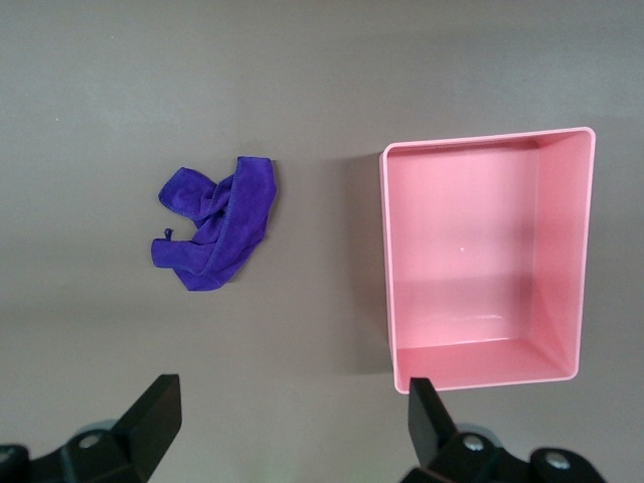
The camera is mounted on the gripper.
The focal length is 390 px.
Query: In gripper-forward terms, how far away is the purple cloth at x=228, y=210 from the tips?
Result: 14.2 inches
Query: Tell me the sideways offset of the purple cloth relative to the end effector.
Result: left 4.4 inches
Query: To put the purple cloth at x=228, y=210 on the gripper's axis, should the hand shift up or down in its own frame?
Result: up
